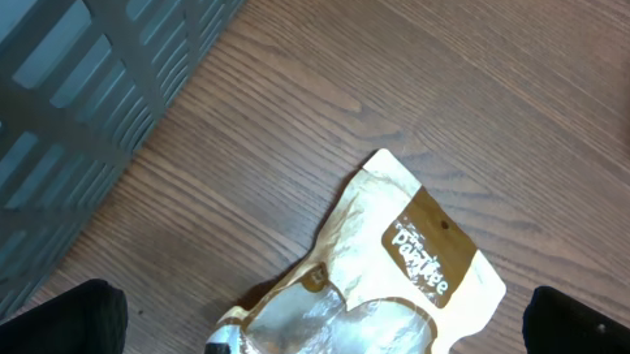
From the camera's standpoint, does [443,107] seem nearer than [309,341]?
No

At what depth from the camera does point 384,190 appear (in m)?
0.315

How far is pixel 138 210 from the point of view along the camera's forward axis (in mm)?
306

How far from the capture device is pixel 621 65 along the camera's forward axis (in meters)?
0.393

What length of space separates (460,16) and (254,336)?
1.026 feet

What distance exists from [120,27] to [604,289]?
0.414 m

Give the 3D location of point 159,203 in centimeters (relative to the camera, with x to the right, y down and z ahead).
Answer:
(-11.3, 1.9, 30.9)

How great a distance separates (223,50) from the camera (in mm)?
329

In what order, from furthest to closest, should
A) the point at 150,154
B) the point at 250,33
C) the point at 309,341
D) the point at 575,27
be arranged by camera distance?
the point at 575,27, the point at 250,33, the point at 150,154, the point at 309,341

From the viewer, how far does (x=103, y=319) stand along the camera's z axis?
92mm

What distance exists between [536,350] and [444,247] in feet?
0.759

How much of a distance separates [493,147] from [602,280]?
14.9cm

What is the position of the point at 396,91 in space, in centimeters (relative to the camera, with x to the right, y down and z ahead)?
(6.8, -7.1, 35.0)

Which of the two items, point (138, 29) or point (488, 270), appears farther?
point (488, 270)

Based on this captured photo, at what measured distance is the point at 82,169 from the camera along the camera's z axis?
0.195 meters

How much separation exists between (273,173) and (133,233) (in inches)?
4.28

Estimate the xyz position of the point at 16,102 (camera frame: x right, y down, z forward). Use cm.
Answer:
(-7.8, -2.0, 11.0)

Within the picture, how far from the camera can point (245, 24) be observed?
1.096 ft

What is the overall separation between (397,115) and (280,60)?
0.347 ft

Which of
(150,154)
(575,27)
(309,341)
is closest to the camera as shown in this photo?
(309,341)

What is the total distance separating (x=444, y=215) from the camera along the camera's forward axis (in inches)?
13.16

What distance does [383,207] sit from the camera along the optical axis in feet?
1.015

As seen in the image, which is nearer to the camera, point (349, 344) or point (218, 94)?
point (349, 344)
